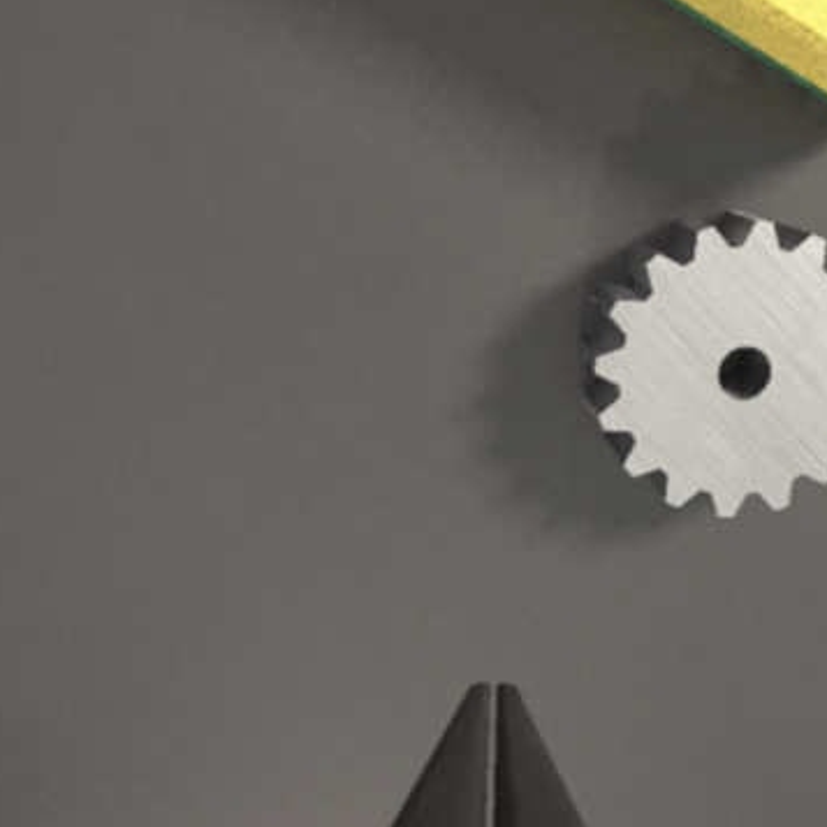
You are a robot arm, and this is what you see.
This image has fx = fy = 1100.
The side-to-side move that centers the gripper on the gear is 2.0 inches right.
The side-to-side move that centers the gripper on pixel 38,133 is 3.2 inches left.
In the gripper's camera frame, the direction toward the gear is up.
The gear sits 8.0 inches from the camera.
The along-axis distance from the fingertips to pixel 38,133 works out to 2.2 inches.
